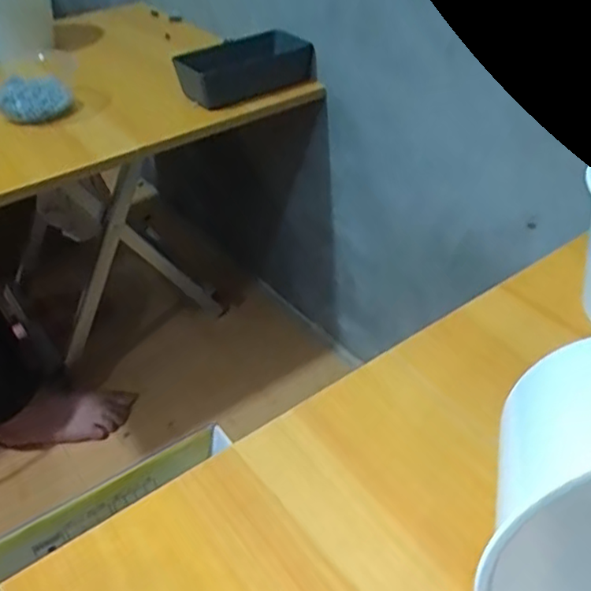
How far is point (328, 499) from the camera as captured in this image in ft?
1.28

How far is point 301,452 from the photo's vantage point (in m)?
0.41

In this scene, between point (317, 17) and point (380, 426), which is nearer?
point (380, 426)

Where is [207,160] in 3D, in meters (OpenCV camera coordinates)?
(-0.188, -0.289, 1.335)

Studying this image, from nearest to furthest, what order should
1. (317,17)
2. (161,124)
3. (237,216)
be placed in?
(317,17)
(161,124)
(237,216)

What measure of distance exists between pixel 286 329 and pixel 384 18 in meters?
0.75

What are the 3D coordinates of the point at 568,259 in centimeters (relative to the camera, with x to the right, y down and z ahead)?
(24.3, -3.2, 55.6)

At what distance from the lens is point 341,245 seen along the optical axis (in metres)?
1.03

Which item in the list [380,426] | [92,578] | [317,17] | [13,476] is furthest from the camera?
[13,476]

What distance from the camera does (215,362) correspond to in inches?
51.61

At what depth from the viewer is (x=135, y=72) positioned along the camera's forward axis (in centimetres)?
102.0

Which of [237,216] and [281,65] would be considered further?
[237,216]

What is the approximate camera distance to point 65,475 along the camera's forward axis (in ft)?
3.29

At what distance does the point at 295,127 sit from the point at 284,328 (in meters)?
0.42

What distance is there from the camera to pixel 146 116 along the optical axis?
1084mm

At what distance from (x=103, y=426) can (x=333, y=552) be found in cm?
78.1

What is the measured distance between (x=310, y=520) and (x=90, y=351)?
43.18 inches

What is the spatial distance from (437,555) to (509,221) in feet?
1.52

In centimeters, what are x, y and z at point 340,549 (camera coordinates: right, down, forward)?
(2.6, 15.0, 36.7)

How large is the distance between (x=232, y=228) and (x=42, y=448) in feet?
2.70

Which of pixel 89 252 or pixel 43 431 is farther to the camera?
pixel 89 252

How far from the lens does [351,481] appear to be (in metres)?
0.40

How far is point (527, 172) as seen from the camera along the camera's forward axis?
683mm
